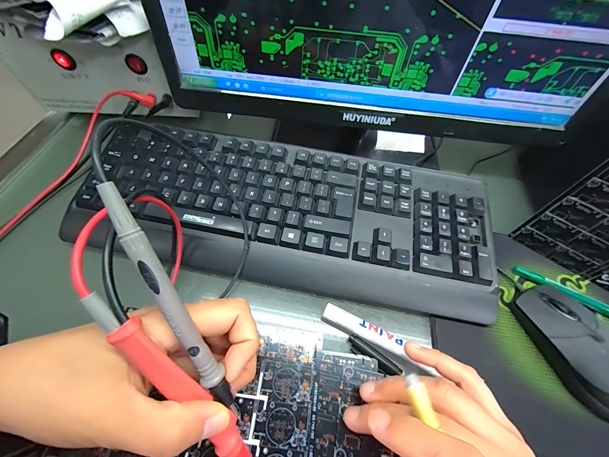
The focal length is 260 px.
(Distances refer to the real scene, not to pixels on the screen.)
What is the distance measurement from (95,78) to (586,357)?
579 mm

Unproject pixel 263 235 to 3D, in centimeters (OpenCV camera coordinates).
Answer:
(-4.1, 0.7, 25.4)

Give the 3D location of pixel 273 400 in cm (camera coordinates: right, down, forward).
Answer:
(-2.2, 11.8, 17.7)

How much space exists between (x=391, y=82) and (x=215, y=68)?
7.06 inches

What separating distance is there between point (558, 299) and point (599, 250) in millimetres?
75

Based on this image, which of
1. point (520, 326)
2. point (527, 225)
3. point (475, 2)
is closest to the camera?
point (475, 2)

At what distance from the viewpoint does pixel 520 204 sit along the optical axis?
1.116ft

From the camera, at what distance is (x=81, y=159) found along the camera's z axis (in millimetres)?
297

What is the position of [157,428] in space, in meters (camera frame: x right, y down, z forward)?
(-0.065, 0.089, 0.114)

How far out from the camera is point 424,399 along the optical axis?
5.34 inches

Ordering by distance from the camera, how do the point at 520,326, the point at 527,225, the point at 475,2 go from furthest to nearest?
the point at 527,225
the point at 520,326
the point at 475,2

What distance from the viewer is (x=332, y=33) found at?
9.13 inches

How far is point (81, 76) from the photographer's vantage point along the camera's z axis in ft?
1.02

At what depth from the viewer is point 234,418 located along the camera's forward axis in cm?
14.7

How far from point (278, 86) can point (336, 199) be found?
0.14 metres

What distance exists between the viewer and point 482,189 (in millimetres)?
287

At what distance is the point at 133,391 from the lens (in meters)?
0.12

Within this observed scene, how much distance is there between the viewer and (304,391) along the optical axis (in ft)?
0.60

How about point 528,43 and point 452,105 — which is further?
point 452,105

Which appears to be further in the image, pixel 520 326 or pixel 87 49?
pixel 87 49

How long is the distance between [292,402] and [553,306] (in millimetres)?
251

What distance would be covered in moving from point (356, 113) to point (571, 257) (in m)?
0.28
